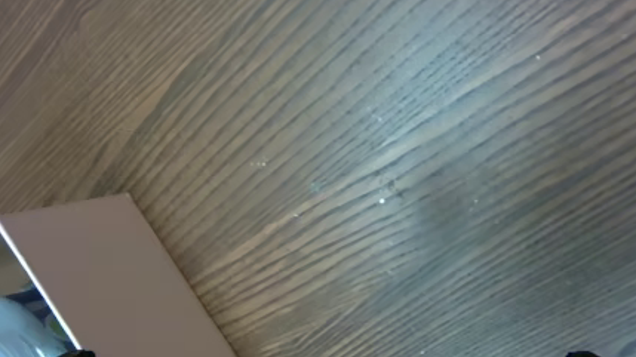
**Question:** How far is the surface at (549, 239) from me, looking through this camera?
**Answer:** approximately 0.264 meters

**Question:** How far is the surface at (25, 326) from me, looking through this camera?
**Answer:** approximately 0.263 meters

**Question:** How far is the surface at (522, 174) from me, looking through this camera?
**Answer:** approximately 0.266 meters

**Question:** How far is the surface at (615, 99) from me, looking through this camera?
**Answer:** approximately 0.248 meters

